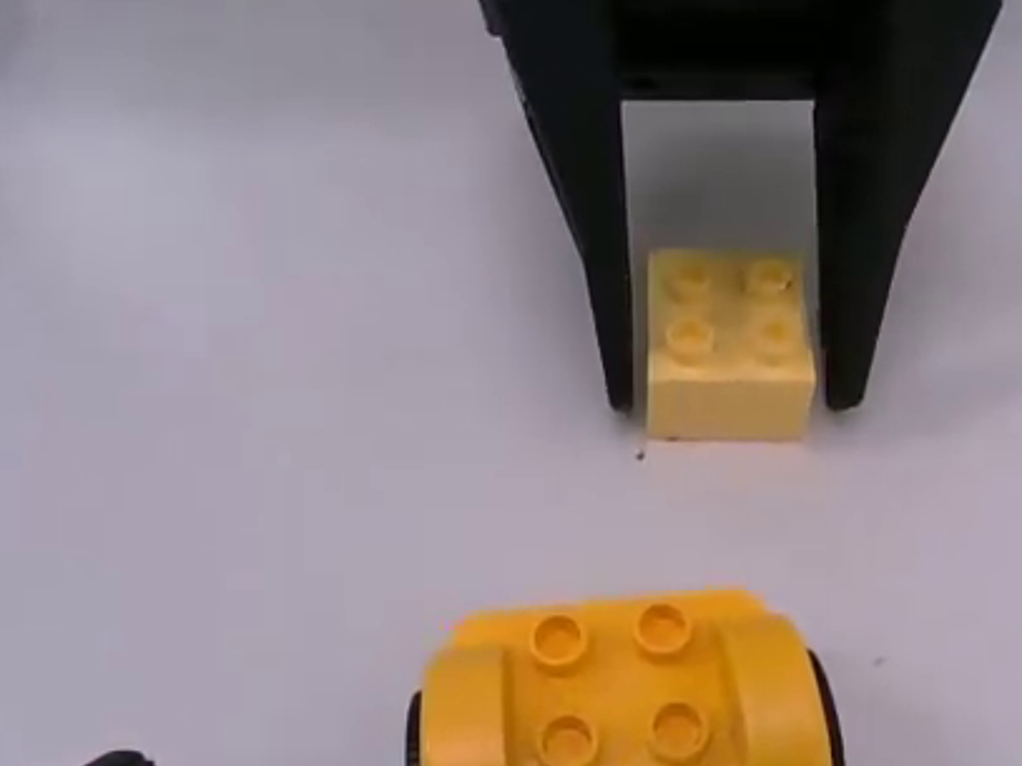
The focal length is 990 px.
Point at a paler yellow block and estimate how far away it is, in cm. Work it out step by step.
Pixel: (729, 327)
Edges: (731, 254), (731, 440)
Size in the image = 440 − 254 = 186 px
True size ≈ 3.8 cm
Depth = focal length × true size / size in the image = 990 × 3.8 / 186 = 20.2 cm
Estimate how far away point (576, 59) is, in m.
0.166
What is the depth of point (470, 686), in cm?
13.7
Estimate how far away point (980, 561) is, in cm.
18.3
